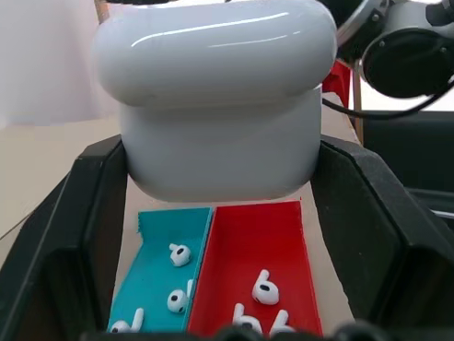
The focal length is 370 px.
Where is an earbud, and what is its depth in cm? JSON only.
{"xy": [265, 291], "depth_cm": 23.7}
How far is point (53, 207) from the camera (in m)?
0.067
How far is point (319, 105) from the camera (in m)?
0.084
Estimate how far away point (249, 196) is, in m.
0.092
